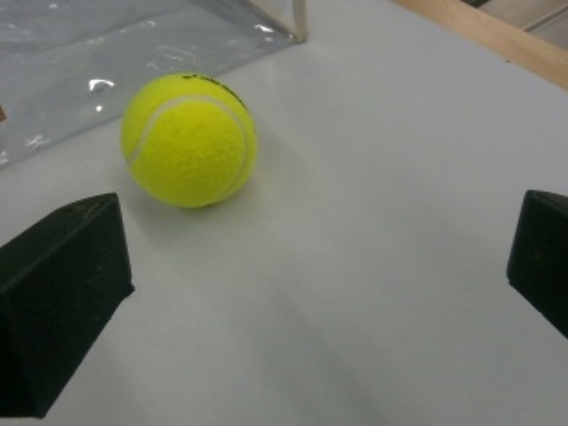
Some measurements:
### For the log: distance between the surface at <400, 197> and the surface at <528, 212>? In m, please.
That's roughly 0.141 meters.

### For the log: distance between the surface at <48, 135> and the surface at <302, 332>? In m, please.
That's roughly 0.200 meters.

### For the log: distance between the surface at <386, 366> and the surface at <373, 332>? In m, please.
That's roughly 0.015 meters.

